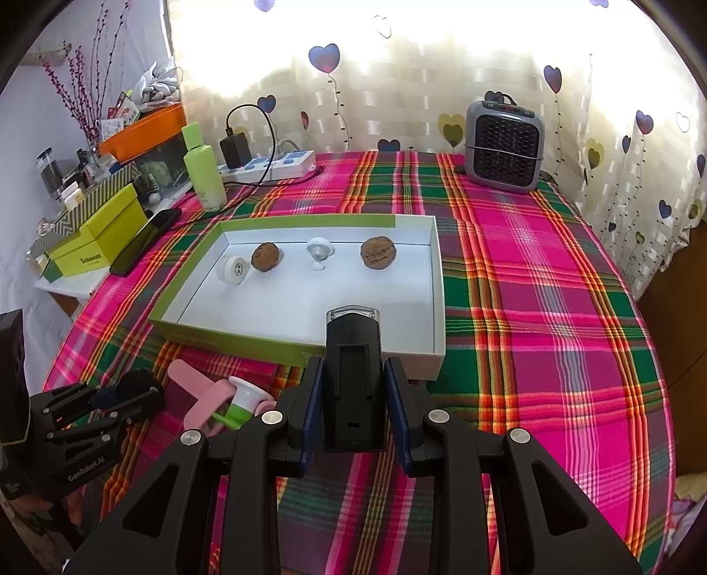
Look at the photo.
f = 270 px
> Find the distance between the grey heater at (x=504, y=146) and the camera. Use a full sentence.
The depth of the grey heater at (x=504, y=146) is 29 centimeters.
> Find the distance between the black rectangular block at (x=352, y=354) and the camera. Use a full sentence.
The depth of the black rectangular block at (x=352, y=354) is 11 centimeters.
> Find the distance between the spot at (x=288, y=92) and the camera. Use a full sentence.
The depth of the spot at (x=288, y=92) is 45 centimeters.
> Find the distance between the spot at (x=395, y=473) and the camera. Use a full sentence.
The depth of the spot at (x=395, y=473) is 13 centimeters.
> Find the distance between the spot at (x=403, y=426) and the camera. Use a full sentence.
The depth of the spot at (x=403, y=426) is 8 centimeters.
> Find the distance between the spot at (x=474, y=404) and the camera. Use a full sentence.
The depth of the spot at (x=474, y=404) is 15 centimeters.
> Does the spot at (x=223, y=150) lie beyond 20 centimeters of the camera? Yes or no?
yes
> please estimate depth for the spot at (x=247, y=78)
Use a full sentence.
The distance between the lens and the spot at (x=247, y=78) is 42 centimeters.
